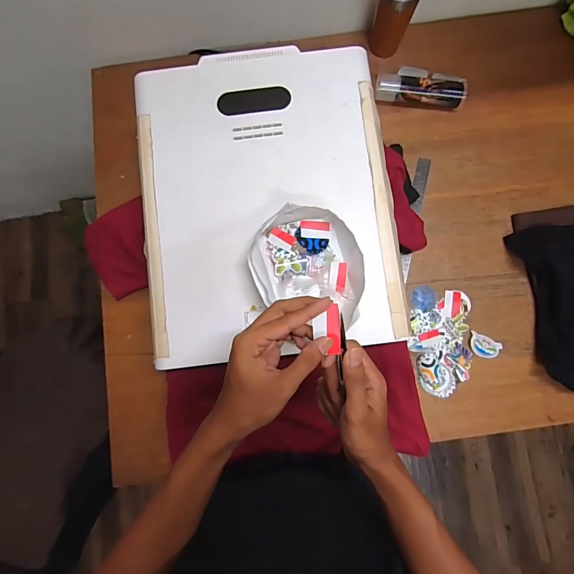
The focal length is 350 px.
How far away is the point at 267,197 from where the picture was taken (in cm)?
56.7

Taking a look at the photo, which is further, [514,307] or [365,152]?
[514,307]

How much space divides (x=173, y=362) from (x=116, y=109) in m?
0.594

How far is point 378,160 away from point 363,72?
0.520 ft

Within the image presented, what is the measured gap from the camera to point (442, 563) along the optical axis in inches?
13.35

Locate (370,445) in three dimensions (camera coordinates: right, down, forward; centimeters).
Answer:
(8.2, 15.6, 34.7)

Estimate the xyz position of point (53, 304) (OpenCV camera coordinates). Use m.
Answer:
(-1.020, 0.077, 1.542)

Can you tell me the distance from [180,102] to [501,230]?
0.669m

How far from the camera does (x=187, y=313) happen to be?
543mm

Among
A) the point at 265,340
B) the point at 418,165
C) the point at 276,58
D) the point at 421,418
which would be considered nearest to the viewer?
the point at 265,340

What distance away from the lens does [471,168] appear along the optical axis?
2.461 ft

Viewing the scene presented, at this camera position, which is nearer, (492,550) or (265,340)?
(265,340)

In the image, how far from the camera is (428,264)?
723 millimetres

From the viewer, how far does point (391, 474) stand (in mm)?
356

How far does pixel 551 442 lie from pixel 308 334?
5.280ft

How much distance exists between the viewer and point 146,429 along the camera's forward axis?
26.79 inches

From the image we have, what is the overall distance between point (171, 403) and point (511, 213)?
77.6 cm

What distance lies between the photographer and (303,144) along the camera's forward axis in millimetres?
582

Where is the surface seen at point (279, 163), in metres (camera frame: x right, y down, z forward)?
(-0.012, -0.202, 0.577)

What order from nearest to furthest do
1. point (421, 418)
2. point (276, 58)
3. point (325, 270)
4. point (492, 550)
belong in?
point (325, 270), point (276, 58), point (421, 418), point (492, 550)

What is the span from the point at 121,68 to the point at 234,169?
1.521 feet

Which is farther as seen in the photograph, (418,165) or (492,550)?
(492,550)

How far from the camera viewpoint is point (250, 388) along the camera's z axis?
1.079ft
